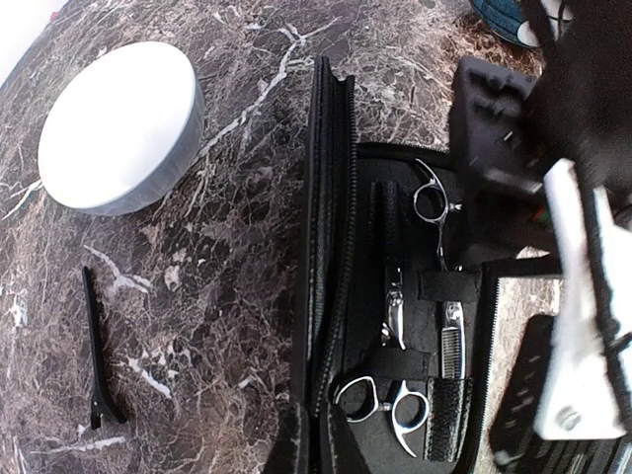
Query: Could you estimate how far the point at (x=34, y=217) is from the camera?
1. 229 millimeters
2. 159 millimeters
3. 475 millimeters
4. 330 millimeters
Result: 1
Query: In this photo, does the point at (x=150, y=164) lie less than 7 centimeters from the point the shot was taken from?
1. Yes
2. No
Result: 2
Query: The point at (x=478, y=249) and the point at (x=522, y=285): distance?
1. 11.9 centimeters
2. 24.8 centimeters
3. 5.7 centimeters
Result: 1
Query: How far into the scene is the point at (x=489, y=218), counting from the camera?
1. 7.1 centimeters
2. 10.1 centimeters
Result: 2
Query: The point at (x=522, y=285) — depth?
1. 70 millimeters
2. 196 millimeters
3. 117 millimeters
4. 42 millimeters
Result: 2
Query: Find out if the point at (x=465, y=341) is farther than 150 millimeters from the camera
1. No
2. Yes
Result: 2
